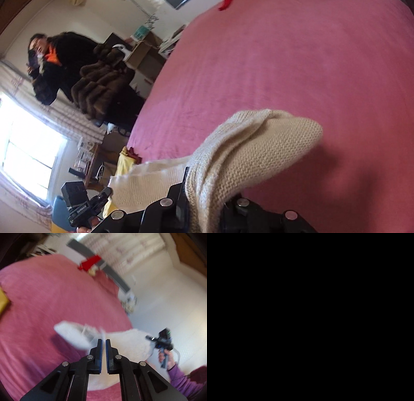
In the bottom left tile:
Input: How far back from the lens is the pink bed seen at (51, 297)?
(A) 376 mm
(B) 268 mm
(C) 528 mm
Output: (A) 376 mm
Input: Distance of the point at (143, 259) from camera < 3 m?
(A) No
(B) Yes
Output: (B) Yes
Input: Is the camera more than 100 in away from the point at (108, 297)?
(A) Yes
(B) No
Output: (B) No
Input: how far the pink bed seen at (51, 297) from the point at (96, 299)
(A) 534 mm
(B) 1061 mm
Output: (A) 534 mm
